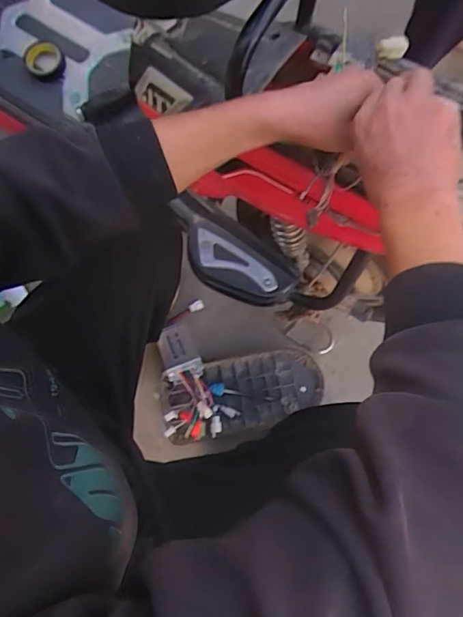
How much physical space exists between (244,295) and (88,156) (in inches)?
15.42

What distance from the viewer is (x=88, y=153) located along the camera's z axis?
0.408 m

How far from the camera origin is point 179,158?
17.45 inches

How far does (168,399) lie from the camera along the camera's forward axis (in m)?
0.963

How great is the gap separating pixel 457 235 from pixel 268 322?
0.709 metres

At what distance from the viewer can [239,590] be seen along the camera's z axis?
19.4 cm

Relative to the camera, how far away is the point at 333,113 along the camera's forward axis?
0.433 meters

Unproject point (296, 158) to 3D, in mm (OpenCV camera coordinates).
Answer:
(70, -160, 526)

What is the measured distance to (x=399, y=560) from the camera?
206 millimetres

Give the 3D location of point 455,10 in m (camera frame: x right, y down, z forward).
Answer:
(0.388, -0.516, 0.852)

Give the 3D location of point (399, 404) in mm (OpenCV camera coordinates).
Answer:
(89, 51, 262)

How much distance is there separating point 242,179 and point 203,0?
0.223 metres

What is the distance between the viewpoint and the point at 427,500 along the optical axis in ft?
0.735

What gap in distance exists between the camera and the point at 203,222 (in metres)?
0.762

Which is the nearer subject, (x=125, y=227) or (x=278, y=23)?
(x=125, y=227)

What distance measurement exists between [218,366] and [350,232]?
49.9cm

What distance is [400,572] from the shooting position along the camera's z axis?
0.669ft

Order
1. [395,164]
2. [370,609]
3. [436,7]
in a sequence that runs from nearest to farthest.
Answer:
[370,609] → [395,164] → [436,7]

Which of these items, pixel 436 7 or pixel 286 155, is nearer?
pixel 286 155

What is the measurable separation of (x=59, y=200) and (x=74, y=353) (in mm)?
319

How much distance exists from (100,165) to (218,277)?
0.369 meters

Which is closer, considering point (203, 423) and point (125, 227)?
point (125, 227)

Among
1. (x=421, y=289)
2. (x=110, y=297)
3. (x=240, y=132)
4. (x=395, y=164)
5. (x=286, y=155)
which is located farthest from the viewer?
(x=110, y=297)
